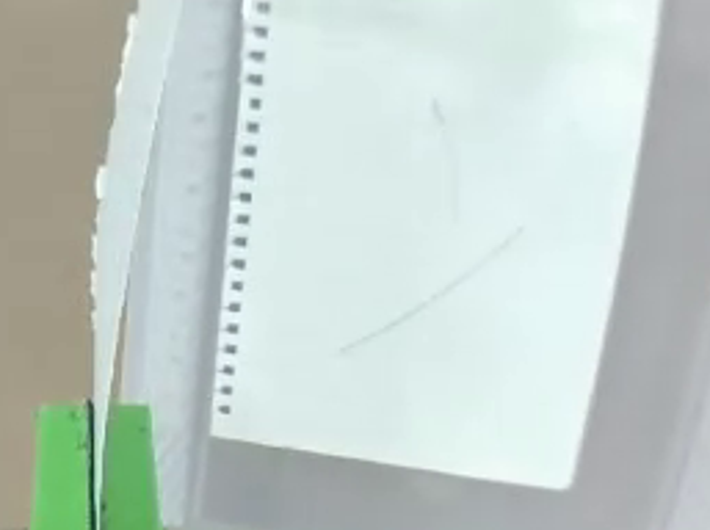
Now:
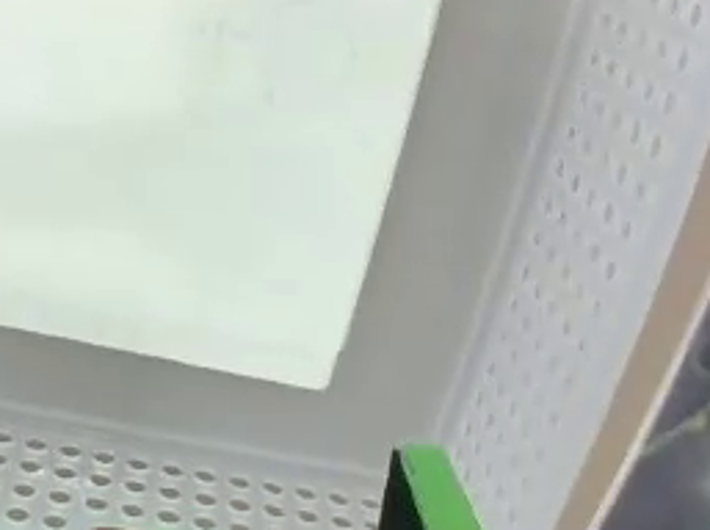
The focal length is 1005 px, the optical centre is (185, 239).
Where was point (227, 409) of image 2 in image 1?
[469, 525]
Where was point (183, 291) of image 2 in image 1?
[430, 423]
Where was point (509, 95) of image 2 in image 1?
[698, 236]
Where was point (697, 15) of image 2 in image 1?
out of view
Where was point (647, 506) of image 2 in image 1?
out of view
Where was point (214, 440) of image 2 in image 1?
out of view
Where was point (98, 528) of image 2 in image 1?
out of view
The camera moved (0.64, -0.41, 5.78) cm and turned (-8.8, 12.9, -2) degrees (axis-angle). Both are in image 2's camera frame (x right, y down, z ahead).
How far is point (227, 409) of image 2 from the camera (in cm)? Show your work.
Same point in image 1: (469, 525)
Lens distortion: too large to triangulate
Estimated depth ≈ 34.2 cm
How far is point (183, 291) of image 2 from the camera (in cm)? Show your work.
Same point in image 1: (430, 423)
Lens distortion: too large to triangulate
Estimated depth ≈ 32.5 cm
